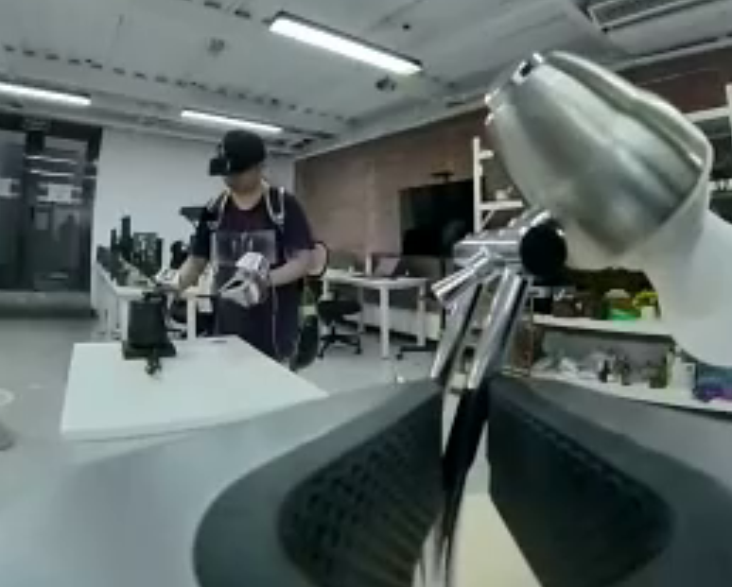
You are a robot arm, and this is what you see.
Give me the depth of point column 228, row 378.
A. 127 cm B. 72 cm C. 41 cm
A.
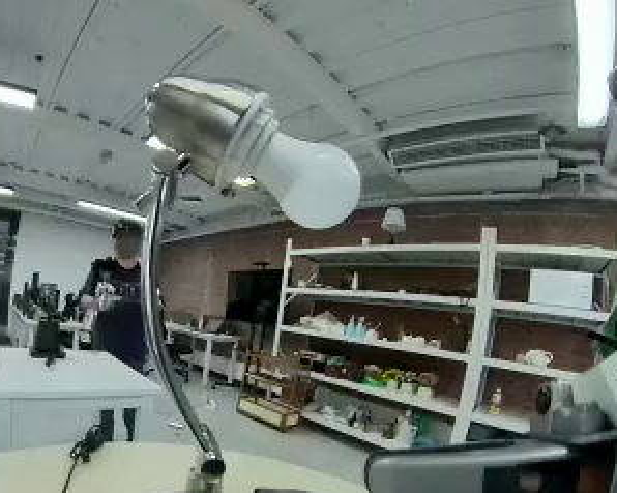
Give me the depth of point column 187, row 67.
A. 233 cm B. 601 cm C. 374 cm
A.
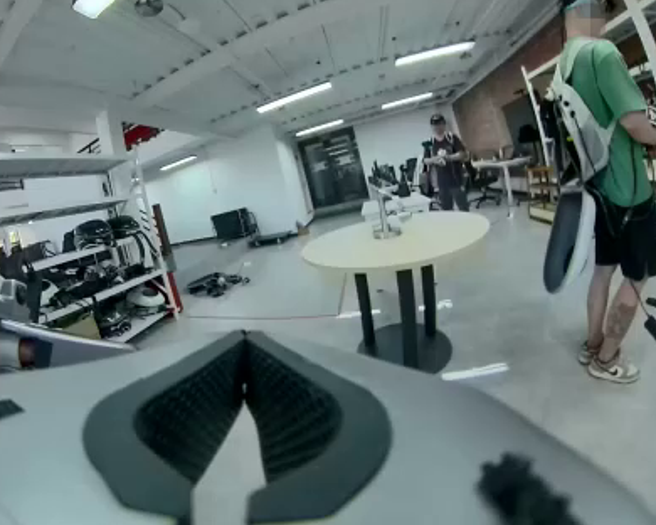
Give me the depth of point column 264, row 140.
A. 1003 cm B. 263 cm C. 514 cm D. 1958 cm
C.
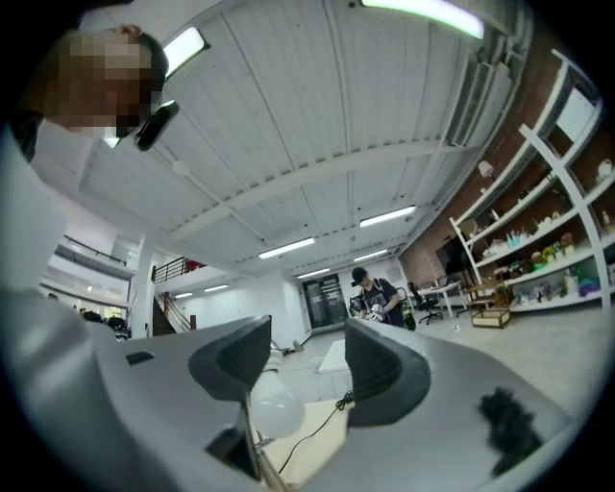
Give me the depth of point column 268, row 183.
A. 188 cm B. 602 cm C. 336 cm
A.
